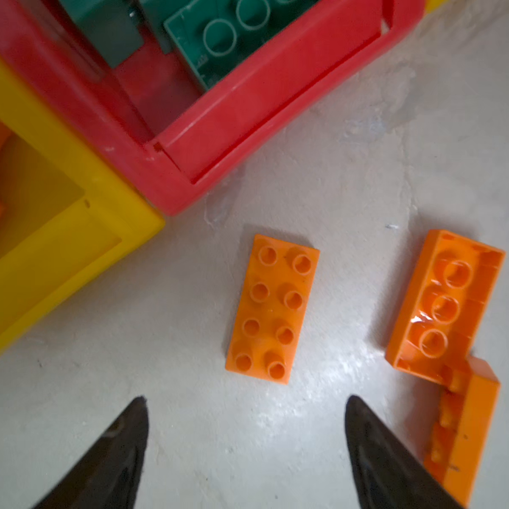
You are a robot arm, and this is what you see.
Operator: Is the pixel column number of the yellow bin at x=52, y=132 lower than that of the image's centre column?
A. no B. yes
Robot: B
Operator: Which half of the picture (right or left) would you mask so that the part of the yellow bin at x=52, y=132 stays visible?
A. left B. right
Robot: B
